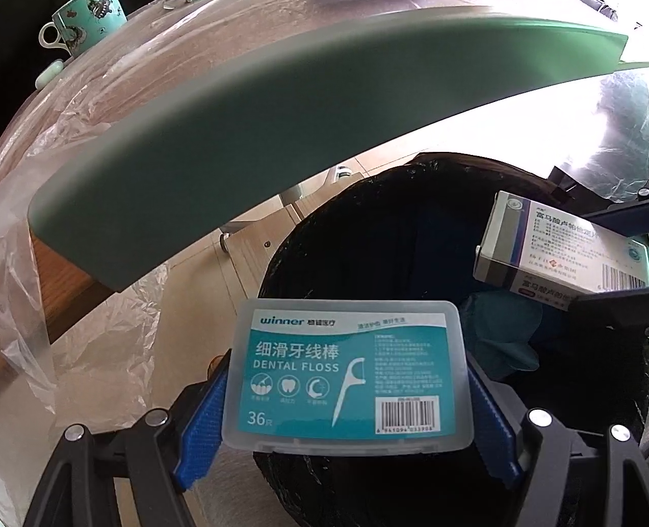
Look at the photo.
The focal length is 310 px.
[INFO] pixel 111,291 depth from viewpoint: 7.6 cm
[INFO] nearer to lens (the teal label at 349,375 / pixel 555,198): the teal label at 349,375
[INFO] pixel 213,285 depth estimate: 89.0 cm
